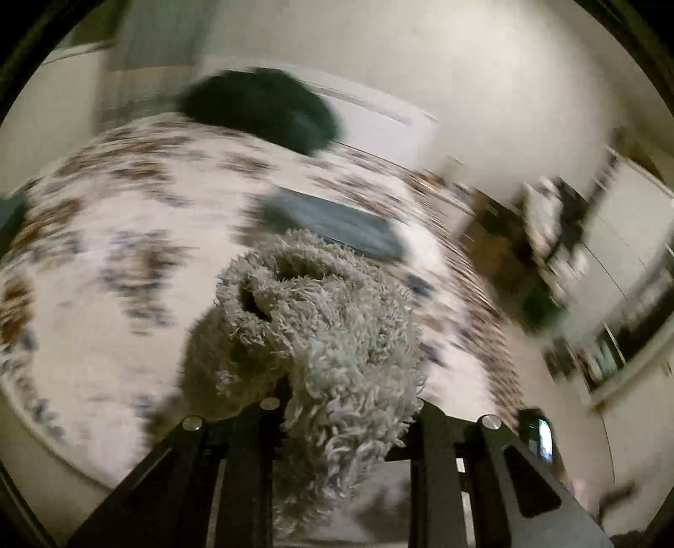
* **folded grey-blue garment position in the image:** column 333, row 224
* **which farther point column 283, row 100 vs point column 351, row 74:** point column 351, row 74
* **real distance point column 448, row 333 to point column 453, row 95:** 179.1 cm
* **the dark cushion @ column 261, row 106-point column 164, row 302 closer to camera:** point column 164, row 302
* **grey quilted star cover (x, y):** no grey quilted star cover in view
